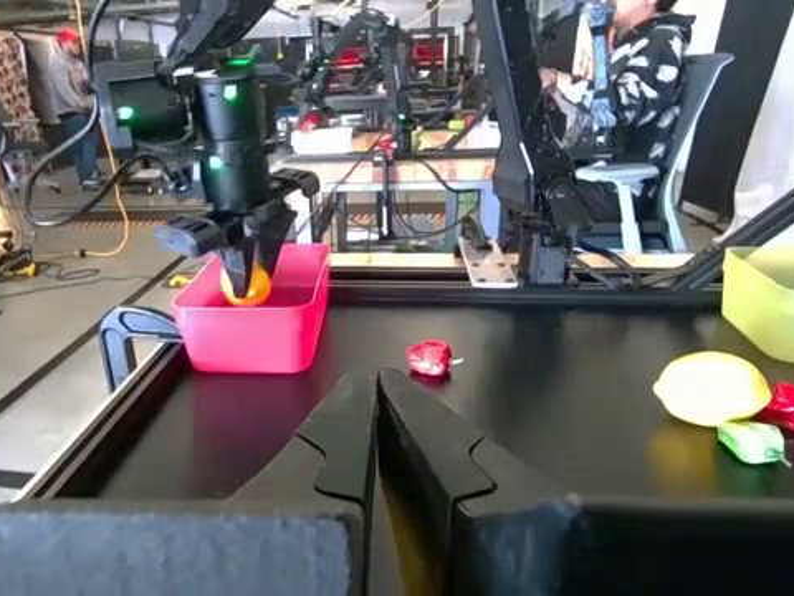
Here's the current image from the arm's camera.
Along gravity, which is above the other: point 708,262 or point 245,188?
point 245,188
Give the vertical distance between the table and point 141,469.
about 0.0 cm
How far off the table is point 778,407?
about 1.7 cm
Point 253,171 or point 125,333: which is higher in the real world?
point 253,171
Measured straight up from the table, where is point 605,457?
about 0.0 cm
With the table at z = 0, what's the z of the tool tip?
about 18.9 cm
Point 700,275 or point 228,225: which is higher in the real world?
point 228,225
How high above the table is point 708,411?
about 1.7 cm
